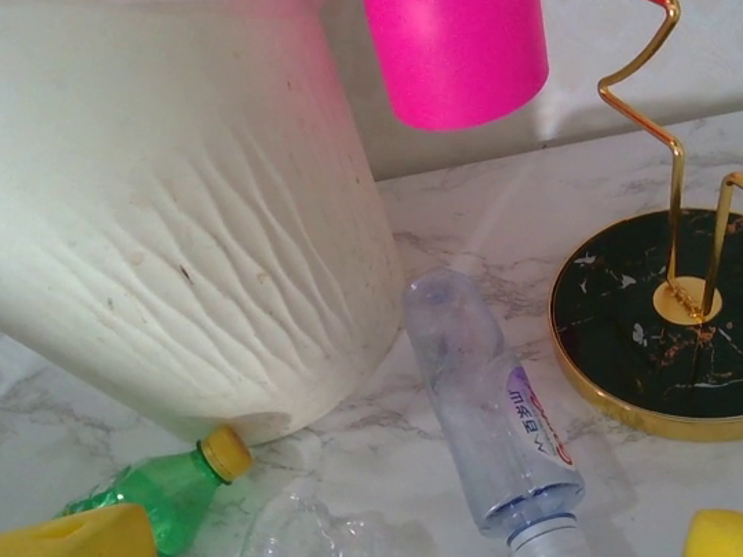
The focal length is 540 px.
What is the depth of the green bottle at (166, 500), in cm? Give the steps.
Physical size ≈ 5.4 cm
Opposite edges: (142, 461), (192, 540)
Size in the image = sqrt((192 - 142)^2 + (540 - 461)^2) = 93 px
Distance = focal length * physical size / size in the image = 540 * 5.4 / 93 = 31.4 cm
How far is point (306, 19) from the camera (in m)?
0.24
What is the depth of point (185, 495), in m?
0.30
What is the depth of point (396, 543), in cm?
29.0
